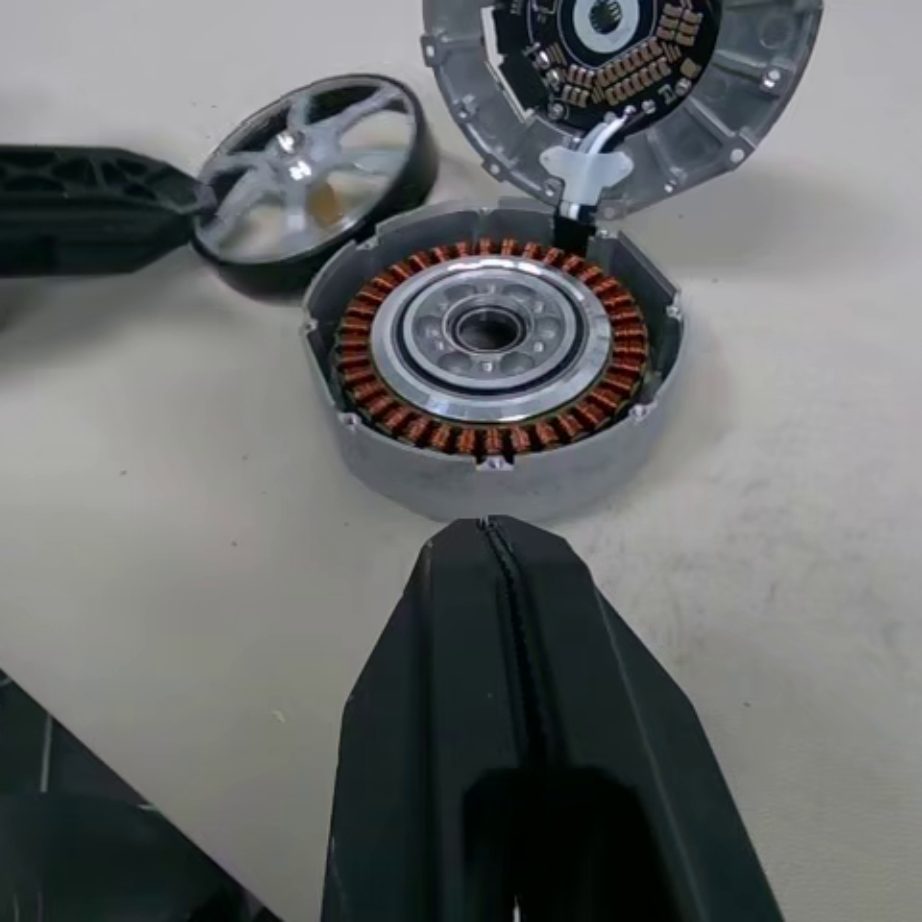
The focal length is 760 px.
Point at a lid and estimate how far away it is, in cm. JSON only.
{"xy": [598, 104], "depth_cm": 19.5}
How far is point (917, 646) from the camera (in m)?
0.158
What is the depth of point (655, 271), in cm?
19.2
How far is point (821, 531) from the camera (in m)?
0.176
